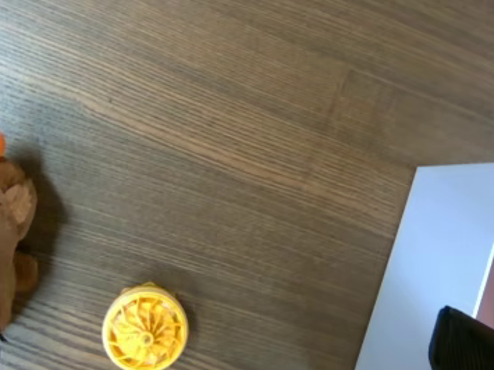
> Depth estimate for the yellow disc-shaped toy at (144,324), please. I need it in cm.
The range from the camera to the yellow disc-shaped toy at (144,324) is 26.9 centimetres.
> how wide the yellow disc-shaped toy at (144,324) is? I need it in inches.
To fit around the yellow disc-shaped toy at (144,324), the fingers should spread 2.1 inches.
